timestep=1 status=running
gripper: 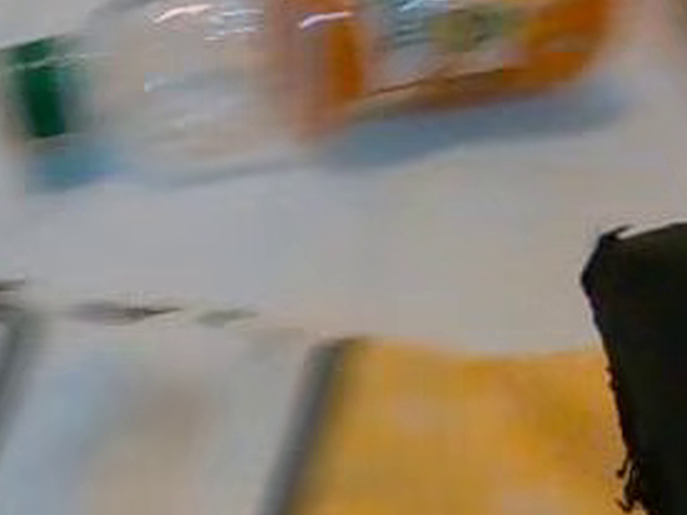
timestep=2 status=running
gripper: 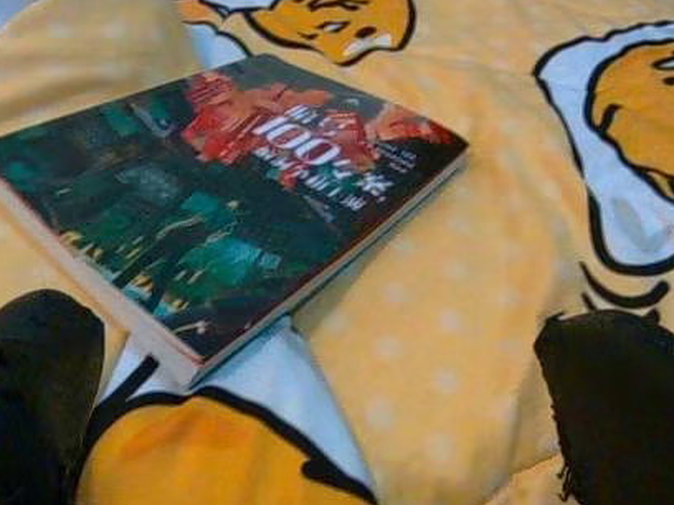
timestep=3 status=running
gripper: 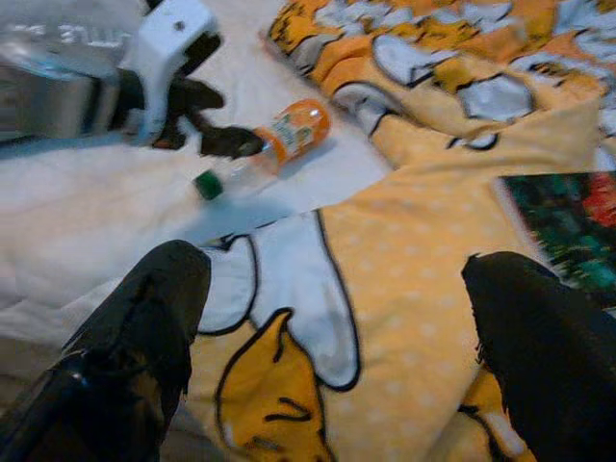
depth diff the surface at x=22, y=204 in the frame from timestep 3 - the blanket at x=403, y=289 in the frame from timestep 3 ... 103 millimeters.
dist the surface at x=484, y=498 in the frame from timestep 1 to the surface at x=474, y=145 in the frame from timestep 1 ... 132 millimeters.
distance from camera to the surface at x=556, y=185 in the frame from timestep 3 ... 379 millimeters.
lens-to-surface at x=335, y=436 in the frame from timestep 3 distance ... 314 millimeters.
